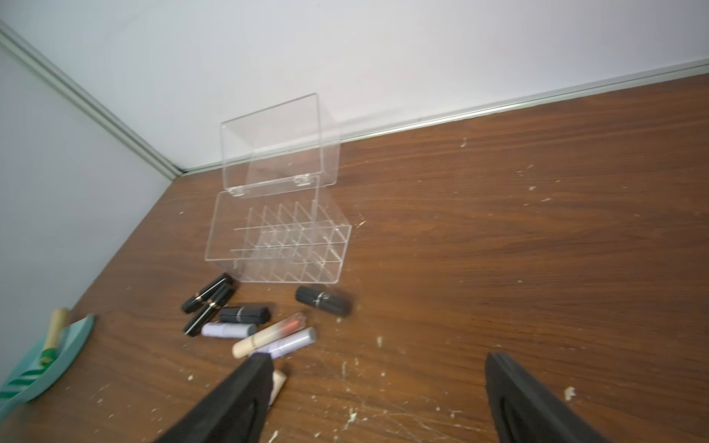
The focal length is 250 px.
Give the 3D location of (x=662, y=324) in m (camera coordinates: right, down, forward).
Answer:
(0.255, 0.079, 0.194)

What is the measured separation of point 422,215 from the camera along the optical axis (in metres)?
0.348

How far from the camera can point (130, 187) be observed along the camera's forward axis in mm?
714

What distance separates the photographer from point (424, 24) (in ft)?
1.170

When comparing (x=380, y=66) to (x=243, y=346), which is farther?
(x=380, y=66)

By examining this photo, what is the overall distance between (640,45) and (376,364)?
50.0cm

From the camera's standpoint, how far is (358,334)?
0.292 meters

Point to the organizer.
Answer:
(275, 245)

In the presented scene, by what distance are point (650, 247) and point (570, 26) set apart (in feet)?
0.909

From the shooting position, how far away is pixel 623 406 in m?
0.179

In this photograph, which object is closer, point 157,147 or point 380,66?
point 380,66

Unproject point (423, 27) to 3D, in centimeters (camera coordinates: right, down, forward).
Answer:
(10.1, -26.3, 36.0)

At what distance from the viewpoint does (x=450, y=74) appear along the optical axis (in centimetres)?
40.3

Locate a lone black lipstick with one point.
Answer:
[323, 300]

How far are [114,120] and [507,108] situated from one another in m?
0.897

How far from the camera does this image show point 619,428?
0.174 m

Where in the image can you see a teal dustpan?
(48,374)

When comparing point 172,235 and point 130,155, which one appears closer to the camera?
point 172,235

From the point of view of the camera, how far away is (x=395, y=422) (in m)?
0.232

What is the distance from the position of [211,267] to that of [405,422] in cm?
40.9
